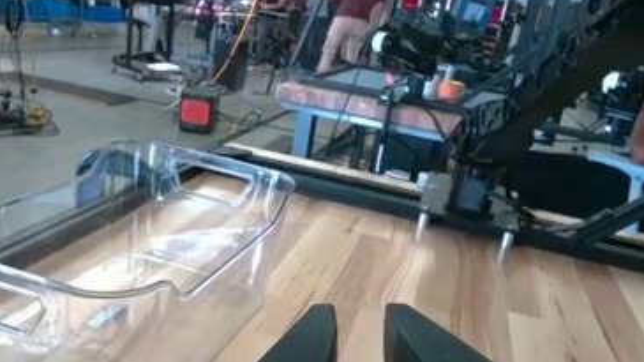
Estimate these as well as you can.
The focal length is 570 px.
The spot at pixel (83, 0) vs the spot at pixel (350, 339): is the first one nearer the camera?
=> no
The spot at pixel (154, 235) vs the spot at pixel (44, 39): is the first one nearer the camera?
=> yes
How far are the spot at pixel (83, 0) and the spot at pixel (154, 235) from each other in mm? Leave out the unit.
=> 3934
The spot at pixel (212, 237) to the spot at pixel (350, 339), how far in mm? Leave out the unit.
=> 213
